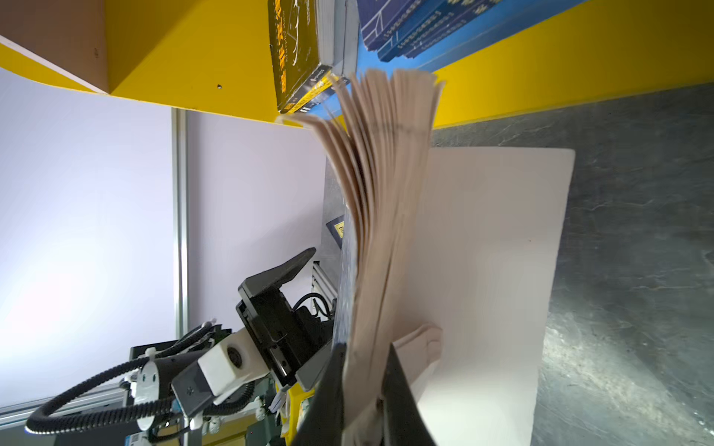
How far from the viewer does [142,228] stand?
647 millimetres

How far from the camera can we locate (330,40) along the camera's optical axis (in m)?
0.22

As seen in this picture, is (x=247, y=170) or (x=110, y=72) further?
(x=247, y=170)

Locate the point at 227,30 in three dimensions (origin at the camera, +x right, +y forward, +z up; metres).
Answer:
(-0.197, 0.368, 0.254)

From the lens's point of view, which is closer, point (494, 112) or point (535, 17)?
point (535, 17)

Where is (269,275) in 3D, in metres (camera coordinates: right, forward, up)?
(-0.099, 0.271, -0.061)

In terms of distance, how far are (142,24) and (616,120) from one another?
1.712 ft

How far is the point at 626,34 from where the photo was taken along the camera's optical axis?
0.17 m

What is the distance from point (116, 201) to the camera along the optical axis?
0.61 meters

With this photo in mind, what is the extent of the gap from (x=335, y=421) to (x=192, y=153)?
2.544 ft

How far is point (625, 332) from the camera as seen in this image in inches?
6.99

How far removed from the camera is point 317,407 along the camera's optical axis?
6.7 cm

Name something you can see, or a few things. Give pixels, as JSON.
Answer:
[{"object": "stiff white sheet", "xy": [486, 251]}]

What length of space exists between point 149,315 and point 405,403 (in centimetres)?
88.4

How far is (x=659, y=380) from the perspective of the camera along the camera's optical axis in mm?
163

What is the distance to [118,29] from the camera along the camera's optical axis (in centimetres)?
31.9

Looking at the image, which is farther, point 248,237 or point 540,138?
point 248,237

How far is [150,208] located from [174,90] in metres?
0.43
